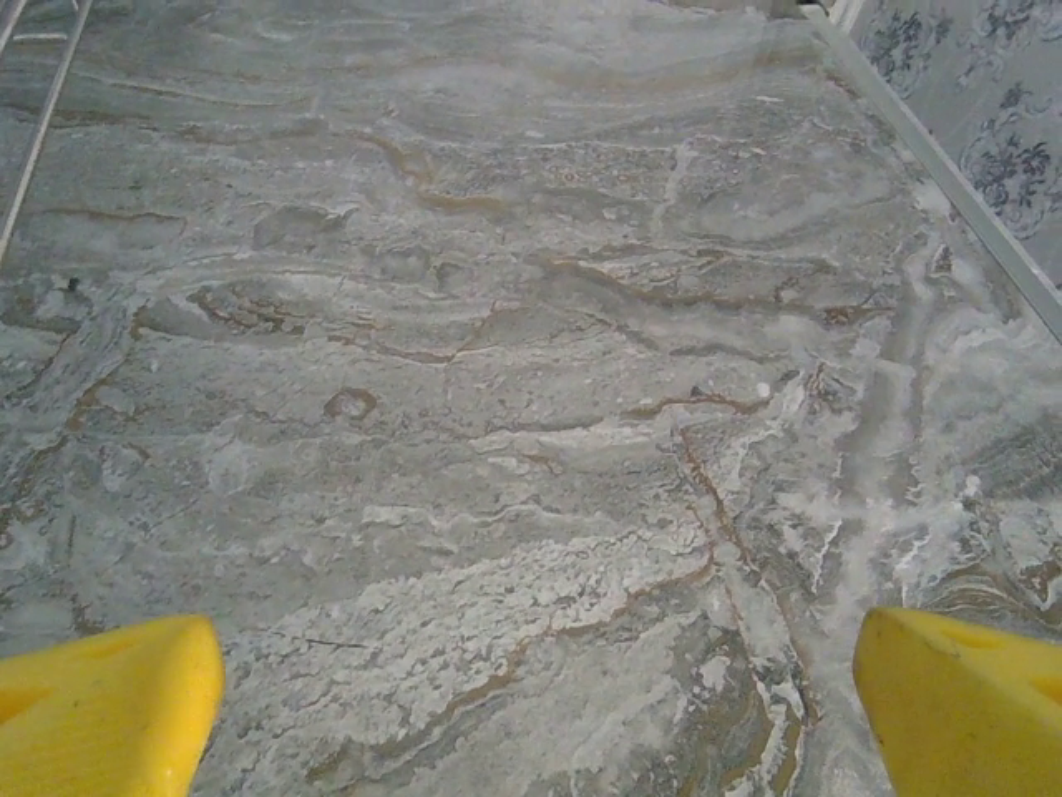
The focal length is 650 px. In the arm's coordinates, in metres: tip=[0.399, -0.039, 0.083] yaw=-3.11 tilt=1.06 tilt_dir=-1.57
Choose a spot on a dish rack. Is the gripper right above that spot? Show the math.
Dish rack: at (24, 181)
Where the gripper would land: (527, 720)
Offset right in the image ≈ -0.179 m
Offset up in the image ≈ 0.175 m
Image right, in the arm's axes = (cos(yaw), sin(yaw)) = (cos(-3.11), sin(-3.11)) = (-1.000, -0.032)
Image up, in the arm's axes = (-sin(yaw), cos(yaw)) = (0.032, -1.000)
Move = offset right * image right + offset up * image up = -0.179 * (-1.000, -0.032) + 0.175 * (0.032, -1.000) = (0.185, -0.169) m
Target = tip + move = (0.399, -0.039) + (0.185, -0.169) = (0.584, -0.208) m
Length of the move = sqrt(0.185^2 + (-0.169)^2) = 0.251 m
Lined up (within 0.02 m)? 0.251 >= 0.02, so no
